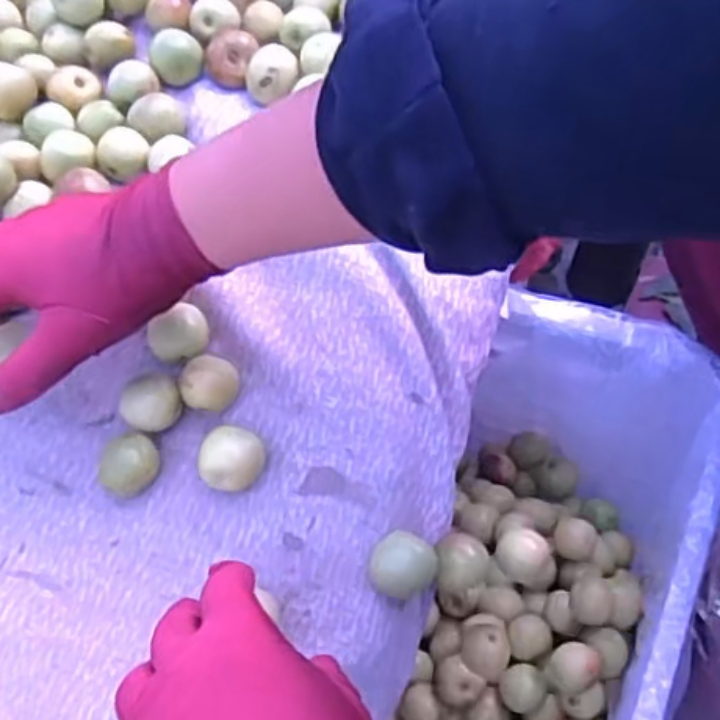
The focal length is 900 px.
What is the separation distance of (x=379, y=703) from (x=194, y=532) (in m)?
0.12

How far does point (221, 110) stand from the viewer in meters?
0.56

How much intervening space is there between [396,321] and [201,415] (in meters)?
0.11

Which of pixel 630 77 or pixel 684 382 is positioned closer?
pixel 630 77

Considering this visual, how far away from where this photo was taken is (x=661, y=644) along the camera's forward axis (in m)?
0.49

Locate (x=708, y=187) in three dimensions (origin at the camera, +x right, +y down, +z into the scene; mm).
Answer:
(113, -56, 286)

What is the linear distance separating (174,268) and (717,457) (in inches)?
13.63

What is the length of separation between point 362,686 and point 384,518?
7.9 centimetres

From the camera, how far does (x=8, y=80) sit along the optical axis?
1.816ft

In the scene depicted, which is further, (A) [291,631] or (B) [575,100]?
(A) [291,631]

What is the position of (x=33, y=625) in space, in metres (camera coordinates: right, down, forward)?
(-0.149, 0.122, 0.419)

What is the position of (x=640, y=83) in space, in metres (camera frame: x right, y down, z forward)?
(0.084, -0.082, 0.267)

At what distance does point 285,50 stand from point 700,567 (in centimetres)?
39.4

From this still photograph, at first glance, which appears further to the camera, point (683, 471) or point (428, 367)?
point (683, 471)

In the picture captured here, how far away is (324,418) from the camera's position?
0.45 m

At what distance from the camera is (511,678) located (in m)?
0.56

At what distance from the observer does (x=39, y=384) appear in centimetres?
41.4

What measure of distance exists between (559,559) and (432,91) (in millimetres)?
385

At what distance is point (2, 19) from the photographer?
595 millimetres

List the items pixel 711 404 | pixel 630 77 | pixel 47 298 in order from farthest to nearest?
1. pixel 711 404
2. pixel 47 298
3. pixel 630 77

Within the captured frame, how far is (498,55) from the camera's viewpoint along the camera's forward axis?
29.6 centimetres

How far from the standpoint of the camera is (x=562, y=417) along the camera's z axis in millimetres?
673

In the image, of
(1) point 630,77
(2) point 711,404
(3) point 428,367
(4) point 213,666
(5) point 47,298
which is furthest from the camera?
(2) point 711,404
